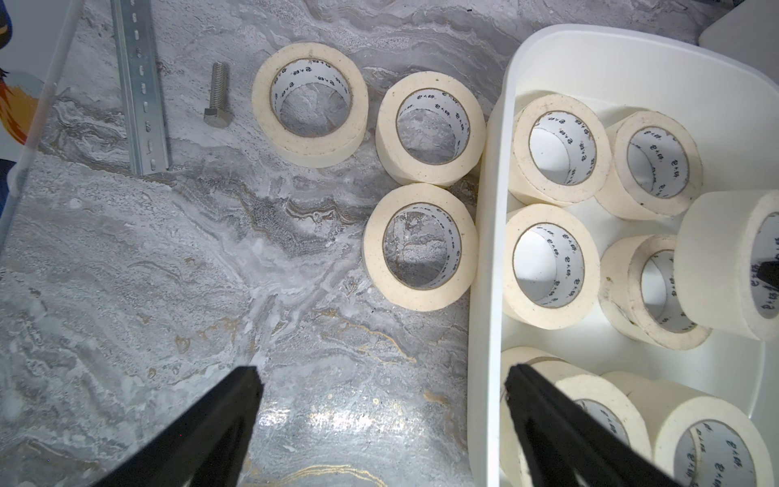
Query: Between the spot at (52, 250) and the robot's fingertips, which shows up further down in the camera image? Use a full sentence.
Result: The robot's fingertips are further down in the camera image.
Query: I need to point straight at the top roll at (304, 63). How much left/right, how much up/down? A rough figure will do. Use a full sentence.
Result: The move is 3 inches to the left and 4 inches up.
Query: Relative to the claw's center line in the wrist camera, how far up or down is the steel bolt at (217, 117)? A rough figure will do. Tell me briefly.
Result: Roughly 2 inches up.
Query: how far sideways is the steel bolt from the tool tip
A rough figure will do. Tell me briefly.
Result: 7 inches to the left, roughly.
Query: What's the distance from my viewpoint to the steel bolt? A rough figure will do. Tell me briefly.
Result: Its depth is about 11 inches.
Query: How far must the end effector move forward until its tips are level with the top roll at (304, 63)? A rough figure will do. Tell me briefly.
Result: I'd say 10 inches.
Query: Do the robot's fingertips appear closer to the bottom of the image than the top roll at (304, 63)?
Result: Yes.
